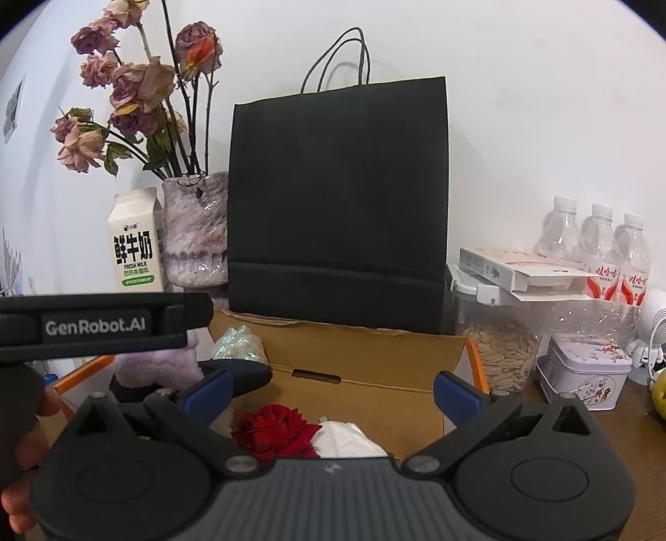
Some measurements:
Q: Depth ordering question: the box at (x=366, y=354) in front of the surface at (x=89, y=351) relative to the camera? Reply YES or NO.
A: NO
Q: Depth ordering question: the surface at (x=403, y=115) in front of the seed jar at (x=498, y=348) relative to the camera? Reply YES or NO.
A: YES
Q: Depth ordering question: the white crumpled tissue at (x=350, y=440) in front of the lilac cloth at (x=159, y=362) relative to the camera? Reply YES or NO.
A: NO
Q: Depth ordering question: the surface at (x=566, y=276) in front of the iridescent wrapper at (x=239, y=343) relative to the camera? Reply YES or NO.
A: YES
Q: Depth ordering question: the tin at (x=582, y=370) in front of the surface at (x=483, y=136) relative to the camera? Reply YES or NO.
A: YES
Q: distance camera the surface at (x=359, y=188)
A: The depth is 28.5cm.
